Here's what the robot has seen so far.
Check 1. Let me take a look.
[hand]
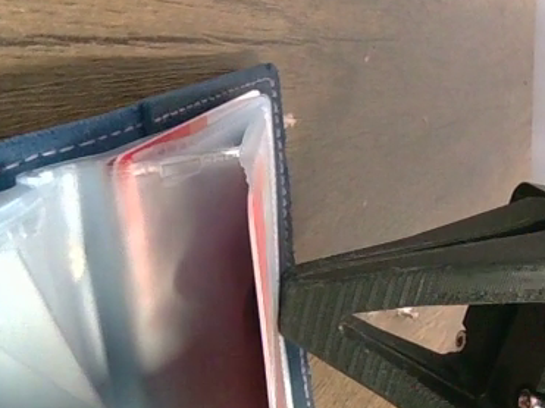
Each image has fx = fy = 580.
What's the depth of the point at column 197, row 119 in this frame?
around 0.118 m
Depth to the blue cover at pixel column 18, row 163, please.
around 0.085 m
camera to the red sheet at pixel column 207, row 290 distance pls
around 0.114 m
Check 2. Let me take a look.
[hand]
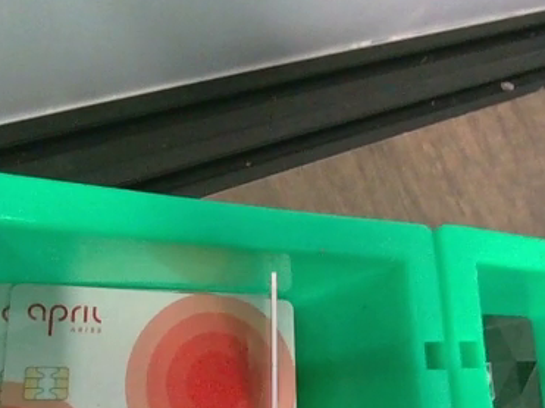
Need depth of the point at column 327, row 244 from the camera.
around 0.139 m
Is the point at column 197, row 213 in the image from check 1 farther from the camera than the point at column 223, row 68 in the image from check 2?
nope
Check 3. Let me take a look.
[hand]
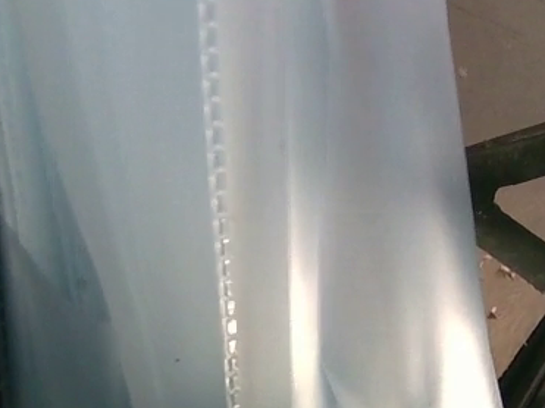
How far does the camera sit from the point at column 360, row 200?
around 0.111 m
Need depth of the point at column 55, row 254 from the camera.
around 0.075 m
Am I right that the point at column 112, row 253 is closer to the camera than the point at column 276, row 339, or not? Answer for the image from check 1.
yep
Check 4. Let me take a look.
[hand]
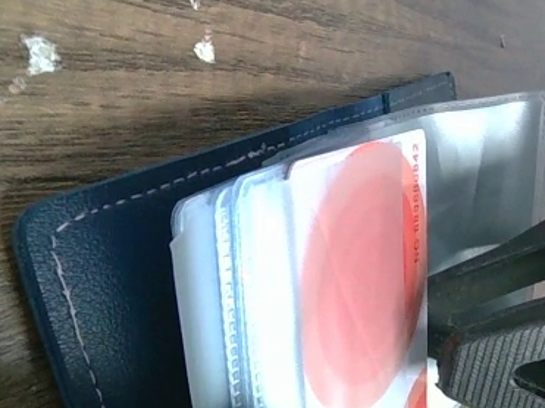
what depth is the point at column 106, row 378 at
around 0.080 m
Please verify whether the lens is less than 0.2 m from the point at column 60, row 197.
yep
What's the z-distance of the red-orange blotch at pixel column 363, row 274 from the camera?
around 0.109 m
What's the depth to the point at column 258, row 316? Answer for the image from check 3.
around 0.086 m
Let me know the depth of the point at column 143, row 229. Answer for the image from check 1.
around 0.103 m
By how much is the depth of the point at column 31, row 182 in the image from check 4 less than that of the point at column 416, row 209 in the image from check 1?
0.183 m
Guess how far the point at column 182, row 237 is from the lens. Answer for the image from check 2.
around 0.125 m
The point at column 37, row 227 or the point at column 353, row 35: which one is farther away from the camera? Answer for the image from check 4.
the point at column 353, row 35
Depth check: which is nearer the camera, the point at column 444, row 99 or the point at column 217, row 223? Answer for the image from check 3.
the point at column 217, row 223
